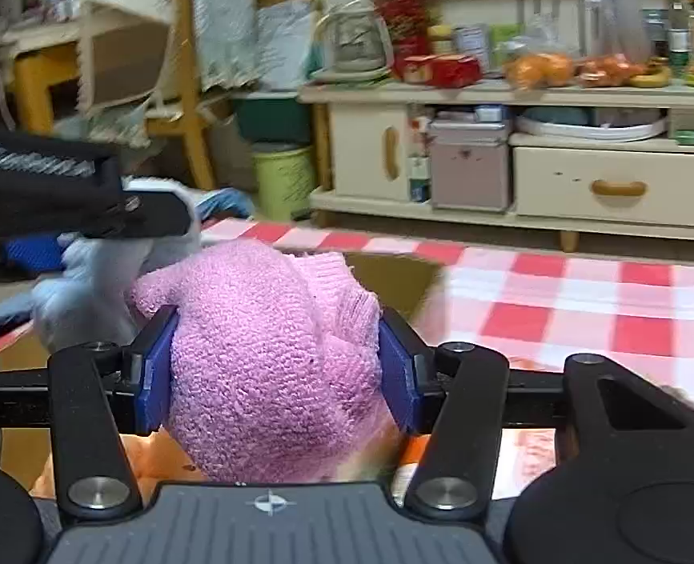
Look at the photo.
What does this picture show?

A black gripper with blue pads holds a fluffy pink sock or cloth above an open box on a red-and-white checked surface, with a cream cabinet and household items behind.

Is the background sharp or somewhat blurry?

Somewhat blurry

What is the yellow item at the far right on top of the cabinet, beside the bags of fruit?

Bananas

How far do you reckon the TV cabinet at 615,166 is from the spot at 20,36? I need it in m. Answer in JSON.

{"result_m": 1.55}

